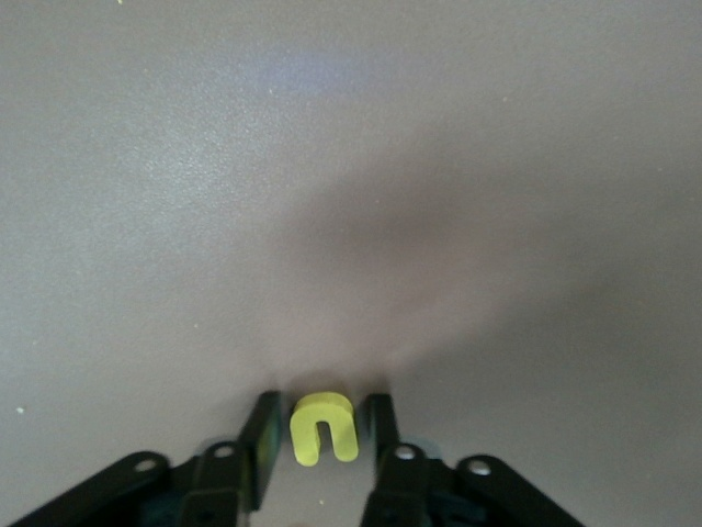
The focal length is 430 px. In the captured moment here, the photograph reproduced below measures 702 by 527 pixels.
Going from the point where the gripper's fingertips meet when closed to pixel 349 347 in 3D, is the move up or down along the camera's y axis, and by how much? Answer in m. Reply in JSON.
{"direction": "up", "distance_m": 0.030}

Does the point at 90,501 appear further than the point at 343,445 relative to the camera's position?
No

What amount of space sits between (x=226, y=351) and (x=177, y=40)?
0.107 m

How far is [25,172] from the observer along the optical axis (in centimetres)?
14.4

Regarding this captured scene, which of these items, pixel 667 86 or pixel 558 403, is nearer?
pixel 667 86

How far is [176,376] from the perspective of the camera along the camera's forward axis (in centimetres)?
15.7

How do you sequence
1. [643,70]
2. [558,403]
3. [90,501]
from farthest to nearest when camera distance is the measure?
1. [558,403]
2. [643,70]
3. [90,501]

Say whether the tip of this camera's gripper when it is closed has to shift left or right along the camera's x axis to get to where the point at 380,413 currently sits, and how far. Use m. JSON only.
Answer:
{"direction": "right", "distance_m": 0.020}

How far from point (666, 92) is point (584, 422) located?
11.7 cm

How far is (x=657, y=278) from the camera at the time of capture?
0.146 m

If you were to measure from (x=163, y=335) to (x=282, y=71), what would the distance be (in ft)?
0.332

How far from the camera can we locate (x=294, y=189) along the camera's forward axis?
14.4cm

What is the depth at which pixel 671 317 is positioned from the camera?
0.487 ft

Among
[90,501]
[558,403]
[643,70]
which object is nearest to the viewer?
[90,501]

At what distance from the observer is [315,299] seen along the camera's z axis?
0.150 m

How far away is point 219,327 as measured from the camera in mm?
153

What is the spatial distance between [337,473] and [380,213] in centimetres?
10.1

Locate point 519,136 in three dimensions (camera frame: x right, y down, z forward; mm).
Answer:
(54, -42, 139)

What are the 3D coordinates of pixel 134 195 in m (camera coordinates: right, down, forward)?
(-0.076, -0.024, 0.145)

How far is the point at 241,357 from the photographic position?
155 mm

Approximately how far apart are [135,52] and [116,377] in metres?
0.114

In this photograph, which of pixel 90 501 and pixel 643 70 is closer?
pixel 90 501

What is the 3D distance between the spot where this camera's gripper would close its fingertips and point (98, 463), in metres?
0.091

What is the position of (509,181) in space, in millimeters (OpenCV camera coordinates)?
(52, -28, 141)

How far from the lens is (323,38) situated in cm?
13.5

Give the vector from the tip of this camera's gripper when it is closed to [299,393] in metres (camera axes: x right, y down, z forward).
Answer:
(-0.009, -0.012, -0.007)

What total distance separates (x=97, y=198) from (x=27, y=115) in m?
0.034
